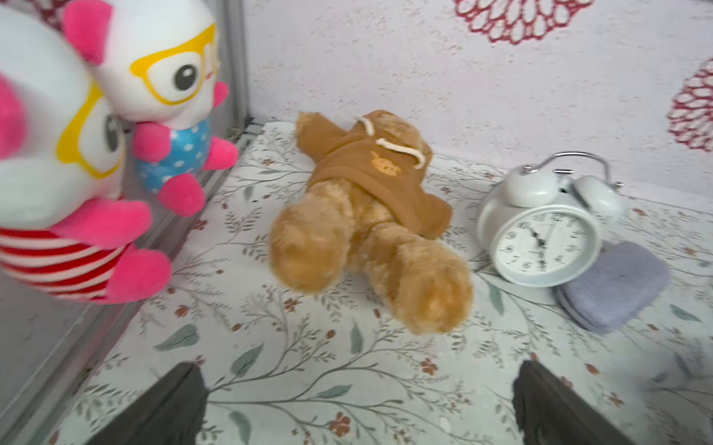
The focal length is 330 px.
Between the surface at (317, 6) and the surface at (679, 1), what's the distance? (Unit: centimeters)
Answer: roughly 45.5 cm
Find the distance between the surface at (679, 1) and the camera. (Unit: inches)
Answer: roughly 14.6 in
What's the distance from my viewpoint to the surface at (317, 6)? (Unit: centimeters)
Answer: roughly 44.3 cm
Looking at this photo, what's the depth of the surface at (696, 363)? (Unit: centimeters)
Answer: roughly 32.6 cm
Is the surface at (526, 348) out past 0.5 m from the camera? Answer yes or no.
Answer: no
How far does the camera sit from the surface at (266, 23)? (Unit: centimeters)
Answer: roughly 46.9 cm
